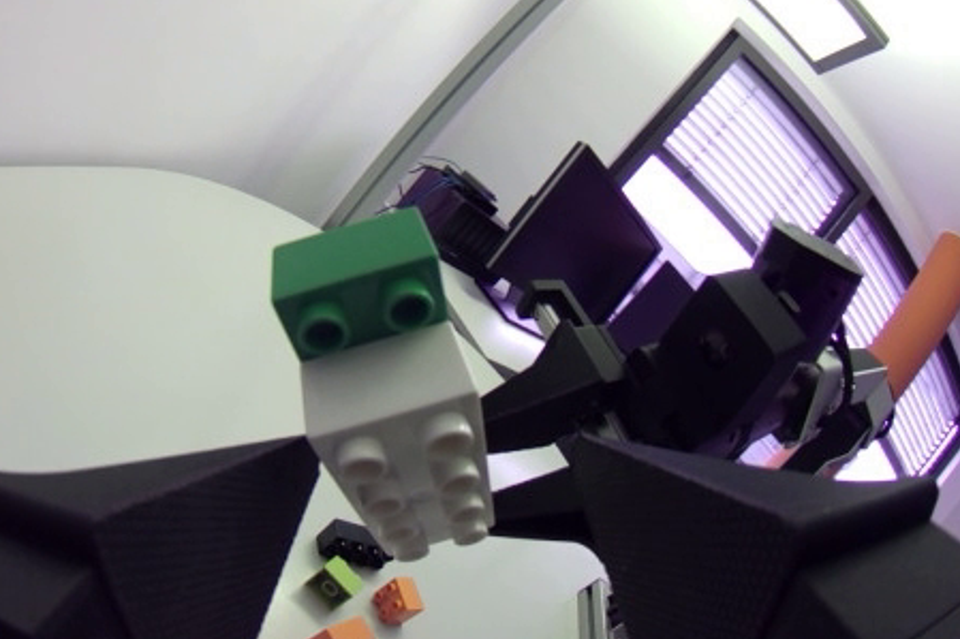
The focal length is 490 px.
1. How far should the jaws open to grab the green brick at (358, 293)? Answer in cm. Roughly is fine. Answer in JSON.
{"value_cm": 3}
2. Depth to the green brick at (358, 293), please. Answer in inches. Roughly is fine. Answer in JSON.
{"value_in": 3}
